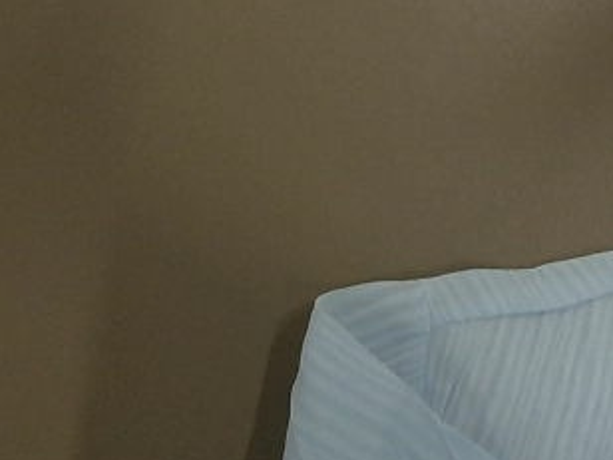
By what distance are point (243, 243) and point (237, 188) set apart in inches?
0.69

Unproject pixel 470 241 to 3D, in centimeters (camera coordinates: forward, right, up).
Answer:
(30.6, 5.5, -0.4)

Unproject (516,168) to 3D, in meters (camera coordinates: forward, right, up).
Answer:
(0.315, 0.073, 0.021)

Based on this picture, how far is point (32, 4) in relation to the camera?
0.929ft

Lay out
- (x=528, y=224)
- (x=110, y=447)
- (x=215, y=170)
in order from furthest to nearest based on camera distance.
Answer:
1. (x=528, y=224)
2. (x=215, y=170)
3. (x=110, y=447)

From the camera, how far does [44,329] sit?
0.879ft

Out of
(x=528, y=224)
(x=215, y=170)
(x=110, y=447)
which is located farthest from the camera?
(x=528, y=224)

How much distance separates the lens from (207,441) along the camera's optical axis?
27.4 centimetres

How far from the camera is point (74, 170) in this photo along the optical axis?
0.278 metres

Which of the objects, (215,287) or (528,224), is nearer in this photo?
(215,287)

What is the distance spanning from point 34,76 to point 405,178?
11.7 centimetres

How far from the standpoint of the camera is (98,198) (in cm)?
27.8

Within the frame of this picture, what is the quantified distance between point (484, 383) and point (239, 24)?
5.50 inches

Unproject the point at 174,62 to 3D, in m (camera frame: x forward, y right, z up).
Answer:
(0.291, -0.041, 0.052)

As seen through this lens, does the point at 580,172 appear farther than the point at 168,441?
Yes

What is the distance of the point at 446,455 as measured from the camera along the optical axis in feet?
0.945

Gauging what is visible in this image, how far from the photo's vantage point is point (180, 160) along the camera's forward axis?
0.939ft

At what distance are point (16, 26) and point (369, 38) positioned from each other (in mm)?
109

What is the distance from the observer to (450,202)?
30.6 cm

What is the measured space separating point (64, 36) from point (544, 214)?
0.543 feet

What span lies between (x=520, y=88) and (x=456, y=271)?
0.072 metres

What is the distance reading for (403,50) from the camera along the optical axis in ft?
1.025
